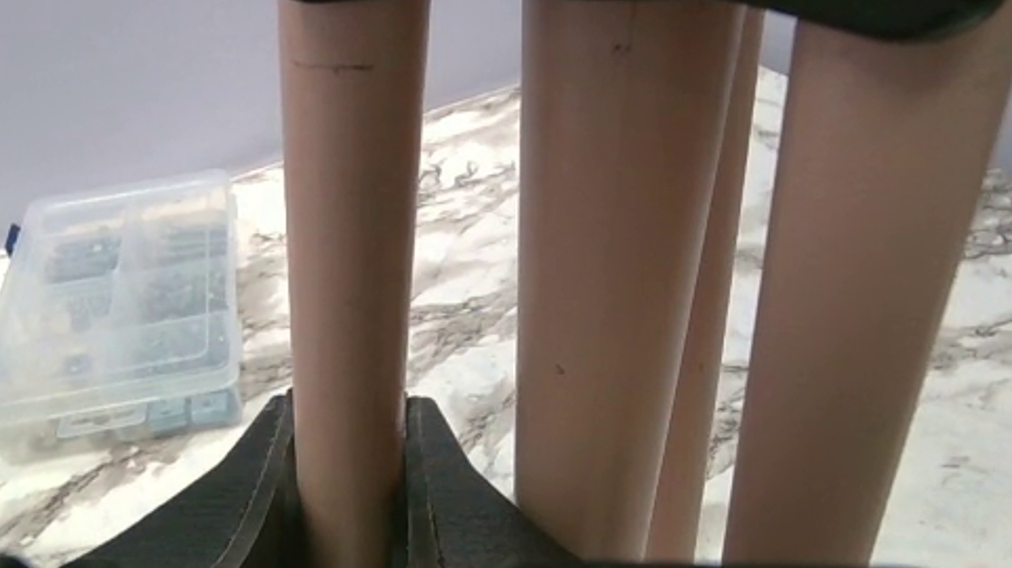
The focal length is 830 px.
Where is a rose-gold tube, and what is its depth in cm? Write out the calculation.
Position in the image: (888, 125)
Endpoints: (774, 196), (957, 252)
Size in the image = √((957 - 774)² + (252 - 196)²) = 191 px
Physical size ≈ 1.5 cm
Distance = focal length × physical size / size in the image = 830 × 1.5 / 191 = 6.5 cm
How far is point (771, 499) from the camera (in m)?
0.084
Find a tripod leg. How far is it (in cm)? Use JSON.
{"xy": [623, 76], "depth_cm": 7.3}
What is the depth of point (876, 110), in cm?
6.4
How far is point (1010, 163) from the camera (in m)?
0.569
